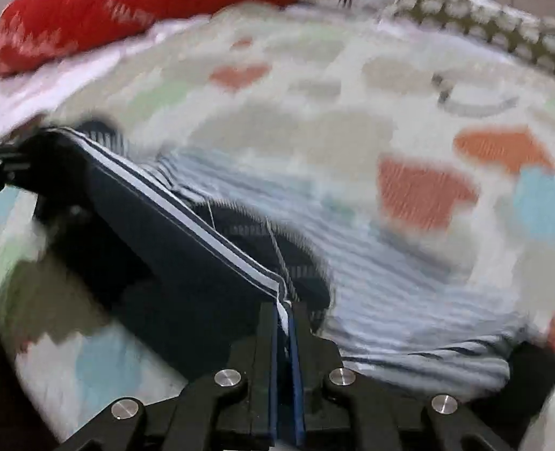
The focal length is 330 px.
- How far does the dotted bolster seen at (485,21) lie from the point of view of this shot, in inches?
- Close to 17.5 inches.
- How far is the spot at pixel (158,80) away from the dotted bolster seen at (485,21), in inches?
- Roughly 23.6 inches in a straight line.
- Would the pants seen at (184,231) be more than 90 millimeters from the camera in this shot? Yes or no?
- yes
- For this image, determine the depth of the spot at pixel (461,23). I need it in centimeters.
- 47.8 centimeters or so.
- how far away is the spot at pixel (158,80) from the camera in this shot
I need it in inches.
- Somewhere near 17.4 inches.
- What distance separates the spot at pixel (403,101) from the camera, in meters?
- Approximately 0.335 meters.
